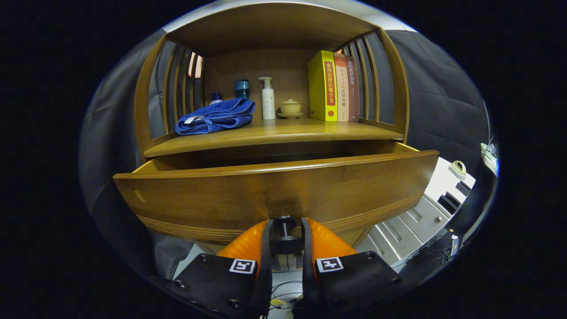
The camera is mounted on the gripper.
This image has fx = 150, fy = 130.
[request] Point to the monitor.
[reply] Monitor not found
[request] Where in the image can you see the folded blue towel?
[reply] (217, 116)
